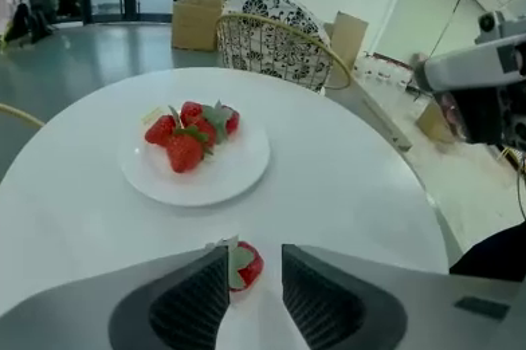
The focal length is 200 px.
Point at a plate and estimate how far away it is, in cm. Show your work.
Pixel: (226, 187)
Edges: (123, 174), (270, 155)
Size in pixels = sqrt((270 - 123)**2 + (174 - 155)**2) = 148 px
True size ~ 14.0 cm
Depth = focal length * true size / size in pixels = 200 * 14.0 / 148 = 18.9 cm
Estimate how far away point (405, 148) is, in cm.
196.1
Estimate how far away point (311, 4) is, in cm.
262.5
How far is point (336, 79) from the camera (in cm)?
257.6
